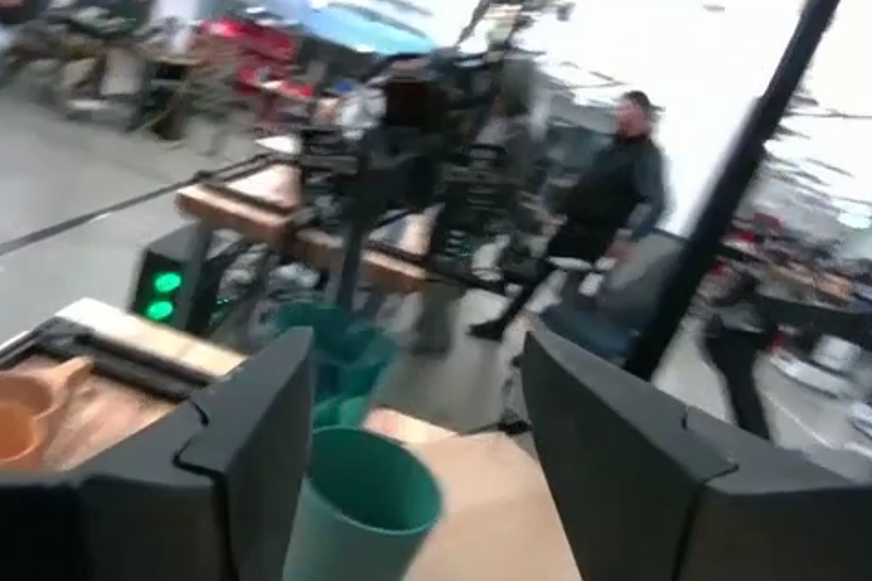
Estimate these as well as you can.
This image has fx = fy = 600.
Along where the gripper points, the separation between its tips and the teal tumbler at (368,499) is 7.8 in.
The lateral correction needed for the teal tumbler at (368,499) is to the left.
